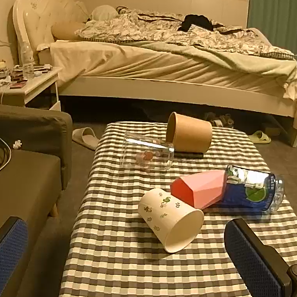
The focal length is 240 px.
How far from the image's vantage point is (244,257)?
9.0 centimetres

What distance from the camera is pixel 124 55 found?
4.726 feet

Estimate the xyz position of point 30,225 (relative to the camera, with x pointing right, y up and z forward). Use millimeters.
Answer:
(-346, -230, 624)

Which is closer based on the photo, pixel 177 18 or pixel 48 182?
pixel 48 182

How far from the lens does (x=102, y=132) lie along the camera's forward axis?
64.78 inches

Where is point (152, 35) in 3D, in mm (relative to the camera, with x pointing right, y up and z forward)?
(38, 750, 1481)

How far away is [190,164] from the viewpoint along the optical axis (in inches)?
20.09

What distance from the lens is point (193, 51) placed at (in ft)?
4.685

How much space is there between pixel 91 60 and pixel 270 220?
141.0 centimetres

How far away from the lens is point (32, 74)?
1.132 metres

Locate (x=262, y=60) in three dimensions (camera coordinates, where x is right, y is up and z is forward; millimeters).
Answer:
(770, 578, 1406)

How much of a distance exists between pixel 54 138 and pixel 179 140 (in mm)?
546

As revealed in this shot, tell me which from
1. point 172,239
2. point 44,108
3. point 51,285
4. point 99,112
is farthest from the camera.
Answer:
point 99,112

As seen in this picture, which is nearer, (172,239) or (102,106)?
(172,239)

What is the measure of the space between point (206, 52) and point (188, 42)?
0.475ft

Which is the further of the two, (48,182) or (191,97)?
(191,97)

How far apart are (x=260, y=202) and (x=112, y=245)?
25.2 centimetres

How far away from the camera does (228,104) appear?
1553 millimetres

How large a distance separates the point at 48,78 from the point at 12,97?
12.19 inches

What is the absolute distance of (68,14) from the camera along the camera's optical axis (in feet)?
6.296

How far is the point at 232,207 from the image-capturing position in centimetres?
40.6

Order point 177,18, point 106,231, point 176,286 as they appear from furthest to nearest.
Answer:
point 177,18
point 106,231
point 176,286

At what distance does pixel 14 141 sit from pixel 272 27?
10.486ft
